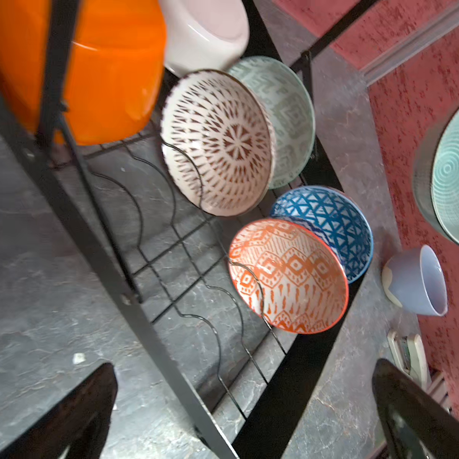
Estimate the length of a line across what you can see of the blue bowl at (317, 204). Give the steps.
Real size ≈ 10.5 cm
Edge pixels: (290, 190), (371, 259)
Size in pixels = √((371 - 290)² + (259 - 190)²) = 106 px
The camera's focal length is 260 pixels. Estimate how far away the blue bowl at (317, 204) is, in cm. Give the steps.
Distance from the camera = focal length × real size / size in pixels = 260 × 10.5 / 106 = 25.8 cm
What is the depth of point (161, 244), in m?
0.242
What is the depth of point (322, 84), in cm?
52.0
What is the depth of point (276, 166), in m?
0.273
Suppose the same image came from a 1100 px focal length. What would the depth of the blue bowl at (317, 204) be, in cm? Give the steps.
Distance from the camera = focal length × real size / size in pixels = 1100 × 10.5 / 106 = 109.0 cm
